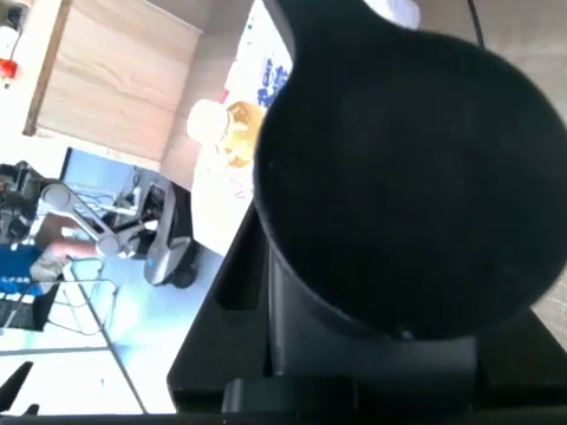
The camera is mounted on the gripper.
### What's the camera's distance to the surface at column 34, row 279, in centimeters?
It's 285.6 cm away.

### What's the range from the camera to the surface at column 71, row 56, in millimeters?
The camera is 749 mm from the surface at column 71, row 56.

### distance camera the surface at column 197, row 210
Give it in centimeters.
I'd say 44.5 cm.

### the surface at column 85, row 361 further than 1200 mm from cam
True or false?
true

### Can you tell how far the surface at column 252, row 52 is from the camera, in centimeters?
It's 44.7 cm away.

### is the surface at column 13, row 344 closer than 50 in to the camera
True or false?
false

